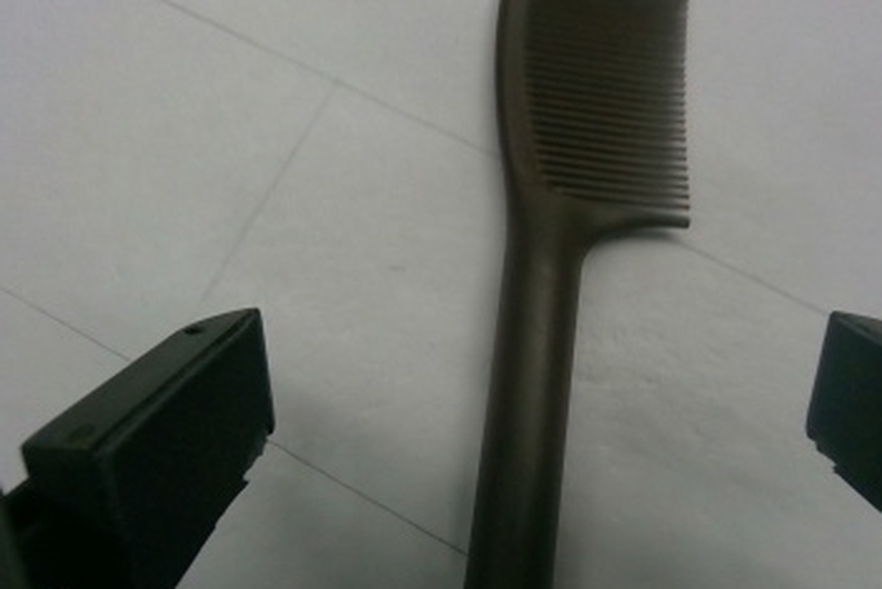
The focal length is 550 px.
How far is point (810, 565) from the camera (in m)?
0.129
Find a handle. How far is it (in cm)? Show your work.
Pixel: (522, 444)
Edges: (490, 408), (564, 417)
Apparent span = sqrt((564 - 490)**2 + (417 - 408)**2) = 75 px
True span ~ 1.8 cm
Depth = focal length * true span / apparent span = 550 * 1.8 / 75 = 13.2 cm
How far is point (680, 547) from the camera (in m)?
0.130
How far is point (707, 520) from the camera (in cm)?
13.1
